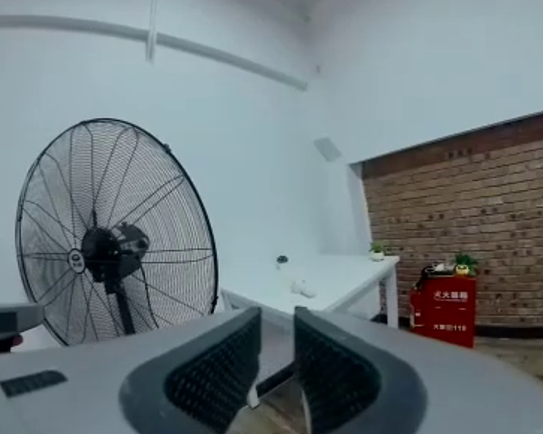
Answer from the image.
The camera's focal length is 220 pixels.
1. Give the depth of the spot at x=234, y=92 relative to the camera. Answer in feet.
~4.1 feet.
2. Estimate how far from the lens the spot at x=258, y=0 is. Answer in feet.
~4.3 feet.
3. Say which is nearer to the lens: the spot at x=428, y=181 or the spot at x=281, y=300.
The spot at x=281, y=300.
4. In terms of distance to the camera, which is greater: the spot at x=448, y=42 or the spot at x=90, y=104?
The spot at x=448, y=42.
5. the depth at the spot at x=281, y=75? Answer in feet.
~4.7 feet.
